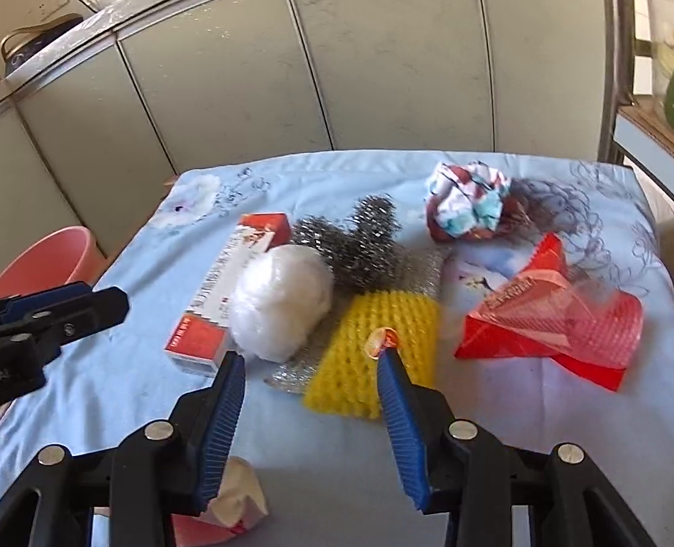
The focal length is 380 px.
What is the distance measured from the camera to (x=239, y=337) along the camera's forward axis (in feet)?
0.649

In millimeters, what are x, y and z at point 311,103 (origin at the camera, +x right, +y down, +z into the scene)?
(-51, -370, 762)

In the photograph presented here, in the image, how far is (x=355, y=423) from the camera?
0.185 metres

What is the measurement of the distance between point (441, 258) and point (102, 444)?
0.258 m

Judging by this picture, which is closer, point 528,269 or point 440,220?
point 528,269

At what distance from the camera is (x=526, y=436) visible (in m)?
0.157

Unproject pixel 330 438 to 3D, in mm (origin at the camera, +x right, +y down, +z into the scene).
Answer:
(-2, 85, 181)

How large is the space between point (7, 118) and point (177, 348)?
967 mm

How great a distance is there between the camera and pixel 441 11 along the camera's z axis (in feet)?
2.018

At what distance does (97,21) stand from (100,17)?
13 millimetres

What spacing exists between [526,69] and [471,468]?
2.959ft

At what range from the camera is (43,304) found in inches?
6.24

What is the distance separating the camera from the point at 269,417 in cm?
19.6

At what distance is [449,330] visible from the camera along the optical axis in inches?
8.37

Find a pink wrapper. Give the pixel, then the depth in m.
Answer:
(221, 517), 0.126 m

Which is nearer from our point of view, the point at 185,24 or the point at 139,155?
the point at 185,24

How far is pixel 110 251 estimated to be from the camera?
40.49 inches

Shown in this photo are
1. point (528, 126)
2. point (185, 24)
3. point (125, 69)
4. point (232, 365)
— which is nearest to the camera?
point (232, 365)
